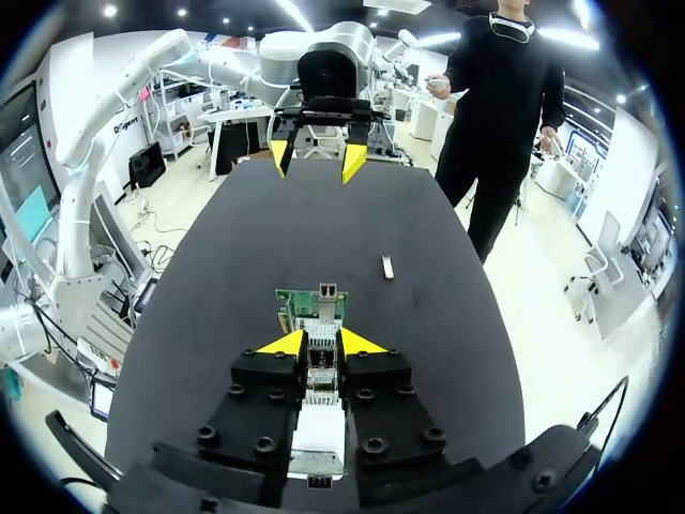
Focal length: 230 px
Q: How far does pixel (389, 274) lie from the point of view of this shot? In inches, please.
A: I'd estimate 15.3 in.
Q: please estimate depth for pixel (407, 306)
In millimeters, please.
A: It's about 346 mm away.
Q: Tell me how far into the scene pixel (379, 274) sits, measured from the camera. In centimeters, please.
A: About 39.4 cm from the camera.
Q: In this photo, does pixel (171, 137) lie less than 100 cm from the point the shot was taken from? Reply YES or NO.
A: NO
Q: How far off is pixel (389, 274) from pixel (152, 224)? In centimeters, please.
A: About 233.6 cm apart.
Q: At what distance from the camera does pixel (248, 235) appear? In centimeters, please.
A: Around 46.3 cm.
